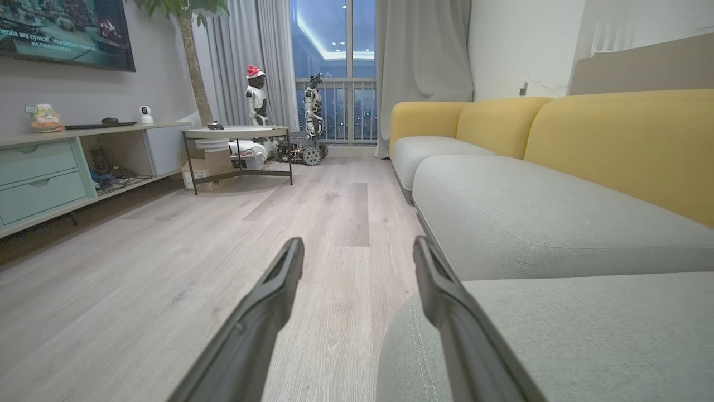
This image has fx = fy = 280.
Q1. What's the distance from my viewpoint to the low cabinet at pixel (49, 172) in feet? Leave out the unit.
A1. 4.0

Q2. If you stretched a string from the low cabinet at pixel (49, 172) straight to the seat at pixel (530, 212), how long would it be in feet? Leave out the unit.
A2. 6.3

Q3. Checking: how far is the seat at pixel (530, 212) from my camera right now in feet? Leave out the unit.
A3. 2.3

